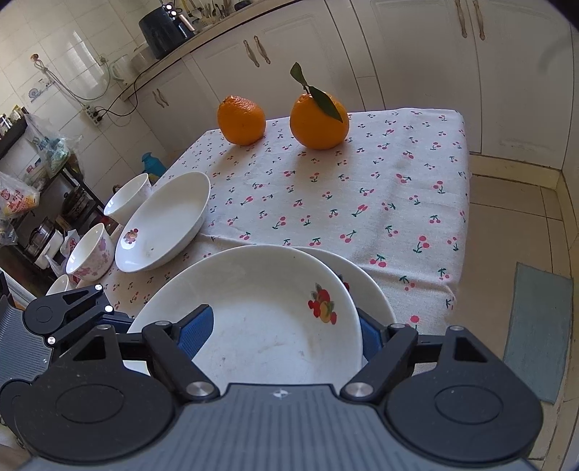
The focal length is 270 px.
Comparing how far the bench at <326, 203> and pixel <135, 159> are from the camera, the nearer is the bench at <326, 203>.
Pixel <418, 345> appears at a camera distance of eight centimetres.
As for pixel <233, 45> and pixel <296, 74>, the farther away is pixel <233, 45>.
